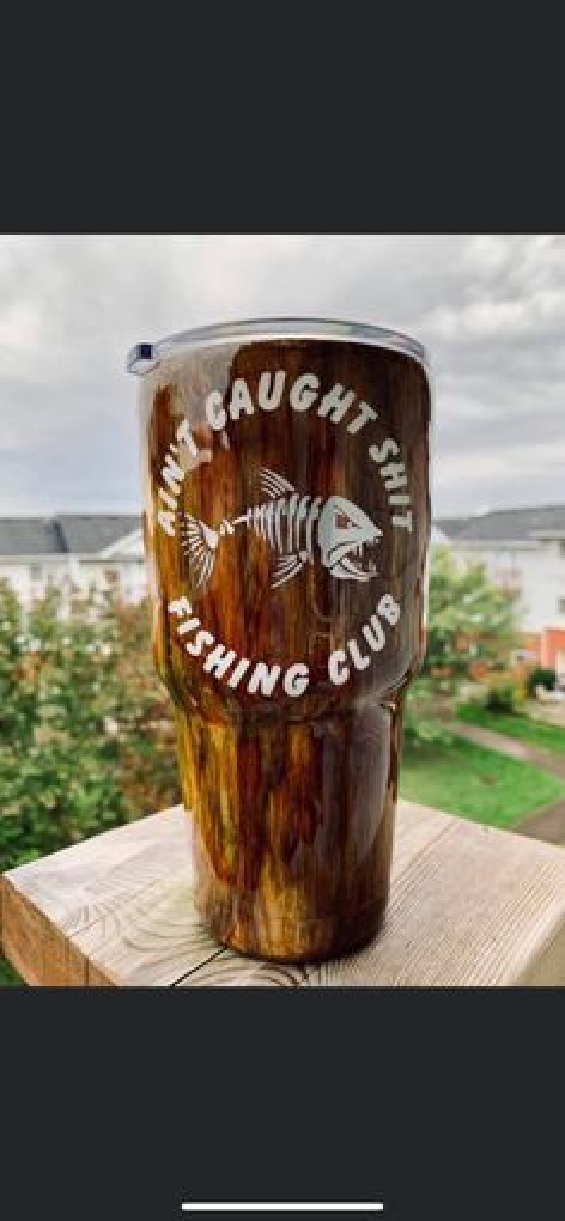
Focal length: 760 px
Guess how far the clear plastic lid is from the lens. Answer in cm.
Its depth is about 24.5 centimeters.
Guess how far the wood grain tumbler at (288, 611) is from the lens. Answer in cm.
Its depth is about 24.8 centimeters.
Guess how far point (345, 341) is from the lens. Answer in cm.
Its depth is about 24.5 centimeters.
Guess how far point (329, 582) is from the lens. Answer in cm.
Its depth is about 24.9 centimeters.
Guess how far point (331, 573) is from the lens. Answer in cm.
Its depth is about 24.9 centimeters.
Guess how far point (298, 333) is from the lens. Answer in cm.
Its depth is about 24.4 centimeters.
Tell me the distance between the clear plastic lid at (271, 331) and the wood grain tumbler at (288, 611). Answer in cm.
Close to 9.1 centimeters.
